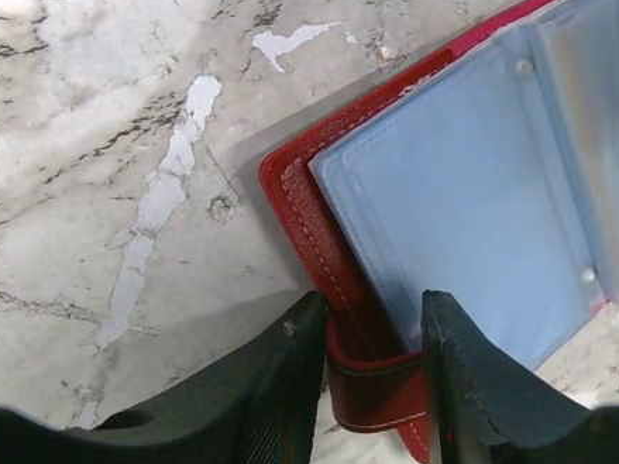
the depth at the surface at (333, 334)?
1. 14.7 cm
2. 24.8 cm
1. 14.7 cm
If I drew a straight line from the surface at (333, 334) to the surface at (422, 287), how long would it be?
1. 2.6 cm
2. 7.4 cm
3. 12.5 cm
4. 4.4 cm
1. 2.6 cm
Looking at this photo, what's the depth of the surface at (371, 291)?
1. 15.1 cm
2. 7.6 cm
1. 15.1 cm
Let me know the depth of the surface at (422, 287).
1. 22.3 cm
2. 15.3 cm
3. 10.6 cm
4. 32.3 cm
2. 15.3 cm
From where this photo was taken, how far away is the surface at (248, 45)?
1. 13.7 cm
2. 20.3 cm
1. 13.7 cm
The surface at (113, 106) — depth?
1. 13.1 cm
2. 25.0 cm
1. 13.1 cm
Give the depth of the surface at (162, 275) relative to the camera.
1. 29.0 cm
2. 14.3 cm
2. 14.3 cm
